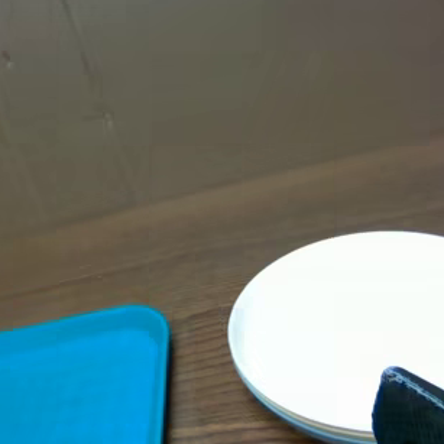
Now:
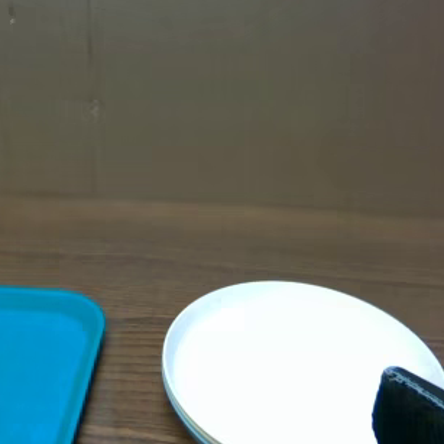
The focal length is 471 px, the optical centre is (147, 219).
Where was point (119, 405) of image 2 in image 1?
[201, 403]
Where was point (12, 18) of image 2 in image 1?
[9, 63]
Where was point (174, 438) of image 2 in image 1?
[261, 423]
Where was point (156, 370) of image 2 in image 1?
[229, 360]
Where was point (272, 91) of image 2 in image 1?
[276, 49]
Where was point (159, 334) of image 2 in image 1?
[224, 324]
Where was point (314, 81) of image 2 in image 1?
[316, 24]
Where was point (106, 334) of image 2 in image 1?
[173, 337]
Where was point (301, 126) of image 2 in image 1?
[317, 74]
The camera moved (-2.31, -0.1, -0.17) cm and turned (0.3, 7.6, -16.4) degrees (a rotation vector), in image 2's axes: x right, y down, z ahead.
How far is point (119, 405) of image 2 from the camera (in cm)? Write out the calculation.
In image 1: (201, 403)
Lens distortion: small
Corrected for the turn = (201, 403) rotated by (-0.3, -7.6, 16.4) degrees = (85, 405)
Disparity in x = 85 − 119 = -34 px
Pixels from centre = 85 − 147 = -62 px
Depth = (focal length × move right − pixels from centre × move ahead) / disparity = (471 × (-2.31) − (-62) × (-0.17)) / (-34) = (-1088.01 − 10.54) / (-34) = -1098.55 / (-34) = 32.3 cm
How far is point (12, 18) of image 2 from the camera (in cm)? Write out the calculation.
In image 1: (9, 63)
Lens distortion: small
Corrected for the turn = (9, 63) rotated by (-0.3, -7.6, 16.4) degrees = (-8, 16)
Disparity in x = -8 − 12 = -20 px
Pixels from centre = -8 − 147 = -155 px
Depth = (focal length × move right − pixels from centre × move ahead) / disparity = (471 × (-2.31) − (-155) × (-0.17)) / (-20) = (-1088.01 − 26.35) / (-20) = -1114.36 / (-20) = 55.7 cm
